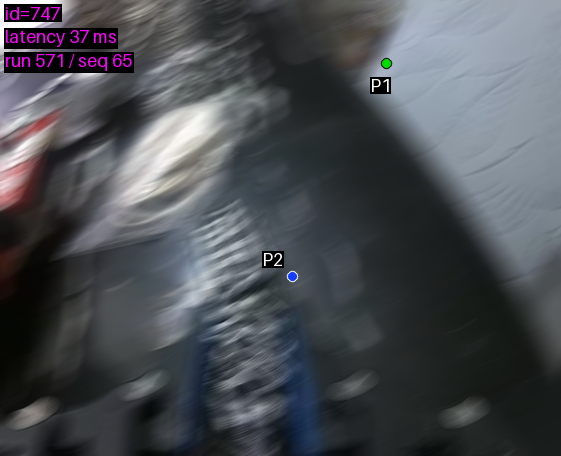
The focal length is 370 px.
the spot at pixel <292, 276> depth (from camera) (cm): 15.1
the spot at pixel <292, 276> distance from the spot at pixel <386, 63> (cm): 47.7
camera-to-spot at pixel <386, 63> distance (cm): 51.2
